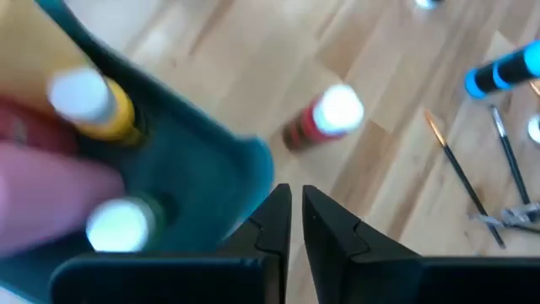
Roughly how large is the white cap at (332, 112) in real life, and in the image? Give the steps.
True size ≈ 3.0 cm
Edges: (315, 121), (358, 99)
Size in the image = √((358 − 315)² + (121 − 99)²) = 48 px
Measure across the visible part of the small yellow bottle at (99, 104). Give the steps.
True size ≈ 3.4 cm
Edges: (79, 130), (116, 83)
Size in the image = √((116 − 79)² + (130 − 83)²) = 60 px
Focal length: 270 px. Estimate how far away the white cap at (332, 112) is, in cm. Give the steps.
Distance = focal length × true size ÷ size in the image = 270 × 3.0 ÷ 48 = 16.9 cm
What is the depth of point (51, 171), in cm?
12.5
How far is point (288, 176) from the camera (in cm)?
25.9
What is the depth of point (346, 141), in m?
0.275
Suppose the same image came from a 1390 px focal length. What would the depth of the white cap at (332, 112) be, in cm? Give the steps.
Distance = focal length × true size ÷ size in the image = 1390 × 3.0 ÷ 48 = 86.9 cm
